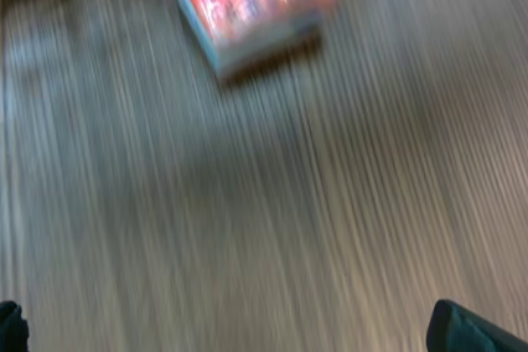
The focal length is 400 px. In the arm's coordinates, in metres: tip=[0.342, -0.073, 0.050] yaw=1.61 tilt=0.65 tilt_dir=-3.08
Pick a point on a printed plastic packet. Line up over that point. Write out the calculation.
Printed plastic packet: pixel (255, 1)
Spot straight below the gripper: (228, 300)
Offset right in the picture ~ 0.010 m
Offset up in the picture ~ 0.110 m
Picture right, in the arm's axes = (cos(yaw), sin(yaw)) = (cos(1.61), sin(1.61)) = (-0.039, 0.999)
Picture up, in the arm's axes = (-sin(yaw), cos(yaw)) = (-0.999, -0.039)
Move = offset right * picture right + offset up * picture up = 0.010 * (-0.039, 0.999) + 0.110 * (-0.999, -0.039) = (-0.110, 0.006) m
New position = tip + move = (0.342, -0.073) + (-0.110, 0.006) = (0.232, -0.067) m
Length of the move = sqrt((-0.110)**2 + 0.006**2) = 0.110 m
Lined up before the move (within 0.02 m)? 0.110 >= 0.02, so no
